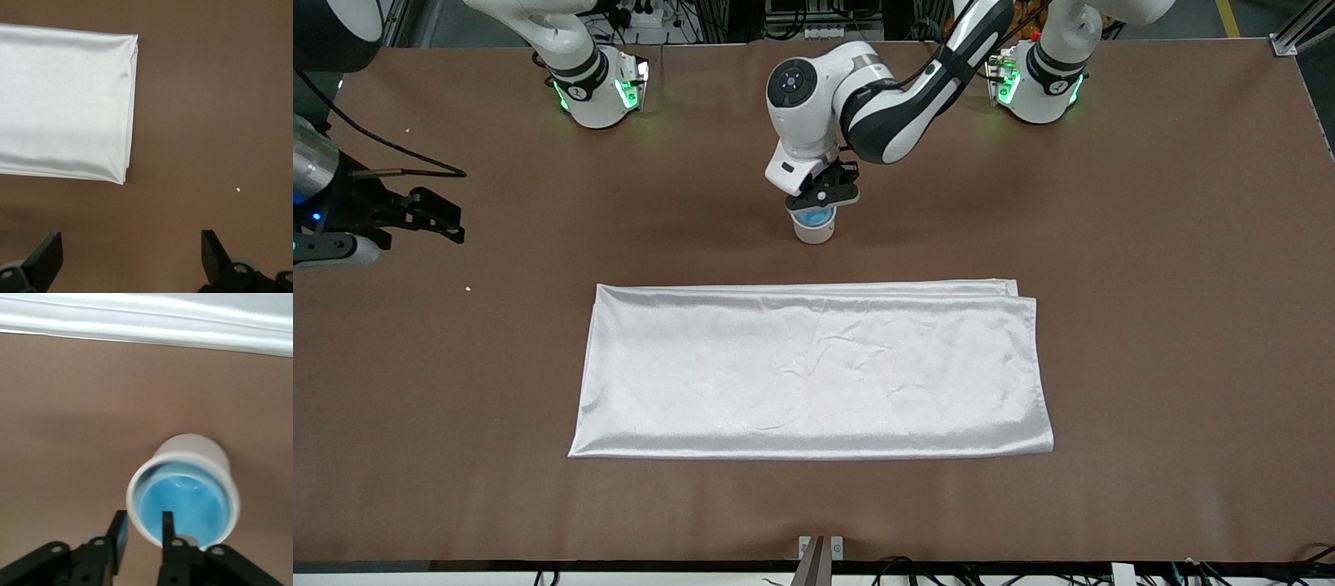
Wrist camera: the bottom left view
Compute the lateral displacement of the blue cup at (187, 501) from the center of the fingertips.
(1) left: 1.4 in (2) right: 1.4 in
2
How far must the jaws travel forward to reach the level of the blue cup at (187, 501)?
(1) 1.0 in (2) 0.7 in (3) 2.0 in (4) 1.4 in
3
